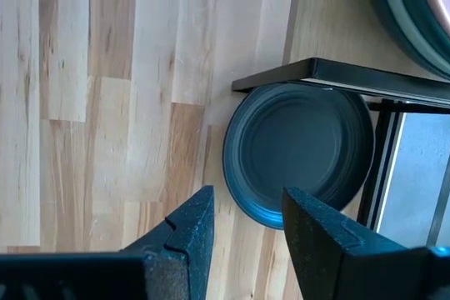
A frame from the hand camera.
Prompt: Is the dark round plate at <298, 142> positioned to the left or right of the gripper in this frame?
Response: Right

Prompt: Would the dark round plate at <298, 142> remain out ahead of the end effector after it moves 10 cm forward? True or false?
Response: True

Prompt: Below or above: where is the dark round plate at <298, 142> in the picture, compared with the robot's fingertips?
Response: Above

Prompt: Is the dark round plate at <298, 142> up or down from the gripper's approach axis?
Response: Down

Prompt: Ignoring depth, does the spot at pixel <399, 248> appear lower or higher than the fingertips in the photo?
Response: Lower

